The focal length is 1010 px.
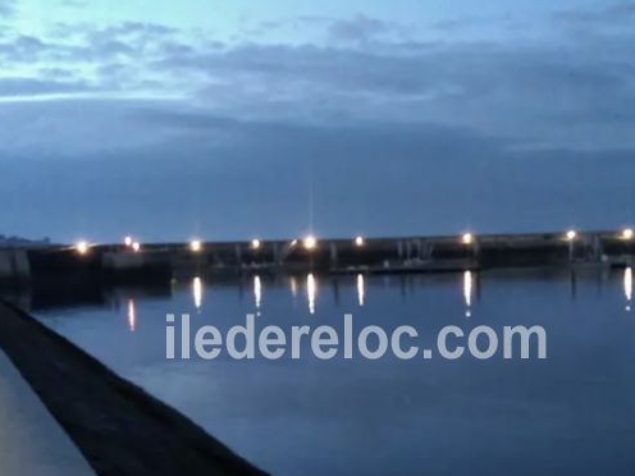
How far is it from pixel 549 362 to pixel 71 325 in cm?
2614

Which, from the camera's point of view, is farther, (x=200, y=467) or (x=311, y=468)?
(x=311, y=468)

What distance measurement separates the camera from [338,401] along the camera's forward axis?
25.8 metres

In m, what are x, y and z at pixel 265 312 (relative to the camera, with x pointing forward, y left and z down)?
(58.24, 2.96, 4.34)

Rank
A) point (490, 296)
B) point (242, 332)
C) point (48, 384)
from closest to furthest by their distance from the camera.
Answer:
point (48, 384) → point (242, 332) → point (490, 296)

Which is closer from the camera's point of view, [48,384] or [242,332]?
[48,384]

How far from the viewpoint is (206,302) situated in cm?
6812

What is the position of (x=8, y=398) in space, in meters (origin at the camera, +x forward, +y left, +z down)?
(7.49, 2.28, 1.19)

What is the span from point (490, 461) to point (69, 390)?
7.74 meters

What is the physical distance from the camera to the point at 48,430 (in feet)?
21.3

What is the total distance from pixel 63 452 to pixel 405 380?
2387cm

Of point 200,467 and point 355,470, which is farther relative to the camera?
point 355,470

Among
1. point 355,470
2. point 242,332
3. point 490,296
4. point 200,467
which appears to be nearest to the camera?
point 200,467

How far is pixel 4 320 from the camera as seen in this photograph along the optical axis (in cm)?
2616

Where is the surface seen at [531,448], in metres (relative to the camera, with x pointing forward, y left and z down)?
(19.20, -4.16, 4.08)

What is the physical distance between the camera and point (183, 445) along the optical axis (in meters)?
14.0

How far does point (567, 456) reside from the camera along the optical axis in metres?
18.6

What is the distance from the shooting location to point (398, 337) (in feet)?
138

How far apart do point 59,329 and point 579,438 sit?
33487mm

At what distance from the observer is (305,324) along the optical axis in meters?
49.7

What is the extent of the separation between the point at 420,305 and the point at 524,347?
1022 inches

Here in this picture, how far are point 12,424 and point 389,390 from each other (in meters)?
21.4

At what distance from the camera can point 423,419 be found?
888 inches
